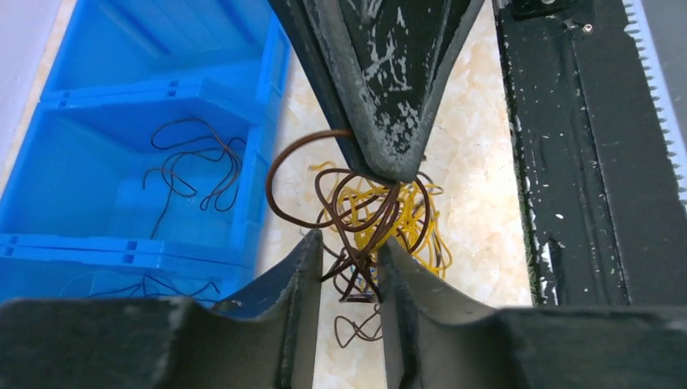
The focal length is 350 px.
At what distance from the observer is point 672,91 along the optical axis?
12.36 inches

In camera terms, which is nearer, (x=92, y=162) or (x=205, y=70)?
(x=92, y=162)

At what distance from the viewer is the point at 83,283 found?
15.63 inches

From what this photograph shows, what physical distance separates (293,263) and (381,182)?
4.1 cm

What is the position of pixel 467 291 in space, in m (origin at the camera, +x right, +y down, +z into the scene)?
(0.106, 0.087, 0.312)

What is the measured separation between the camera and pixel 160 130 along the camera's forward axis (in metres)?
0.387

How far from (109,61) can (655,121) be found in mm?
594

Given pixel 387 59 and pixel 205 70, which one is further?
pixel 205 70

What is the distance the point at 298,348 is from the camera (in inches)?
3.14

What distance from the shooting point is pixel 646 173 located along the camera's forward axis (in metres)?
0.298

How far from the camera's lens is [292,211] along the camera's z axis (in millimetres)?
379

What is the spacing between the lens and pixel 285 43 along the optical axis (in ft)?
1.352

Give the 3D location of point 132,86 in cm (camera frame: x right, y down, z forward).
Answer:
(-21.1, -10.5, 33.7)

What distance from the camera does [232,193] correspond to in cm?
40.2

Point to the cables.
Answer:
(375, 212)

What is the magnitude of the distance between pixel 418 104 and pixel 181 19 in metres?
0.454

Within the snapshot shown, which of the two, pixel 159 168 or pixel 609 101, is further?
pixel 159 168
